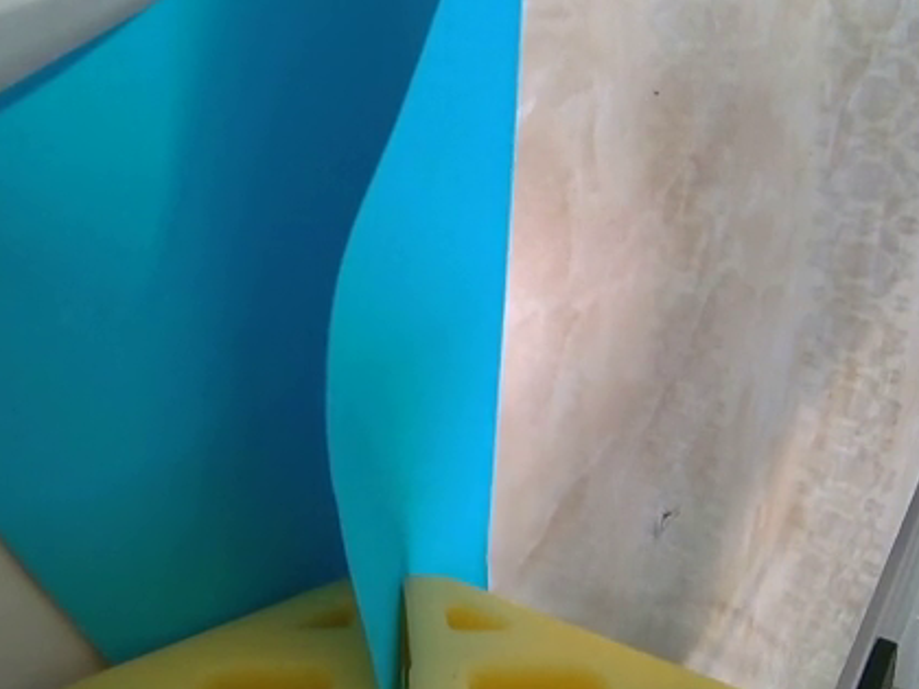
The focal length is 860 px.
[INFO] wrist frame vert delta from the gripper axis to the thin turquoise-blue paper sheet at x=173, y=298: 4 cm up.
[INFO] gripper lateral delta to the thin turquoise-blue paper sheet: 2 cm to the left.
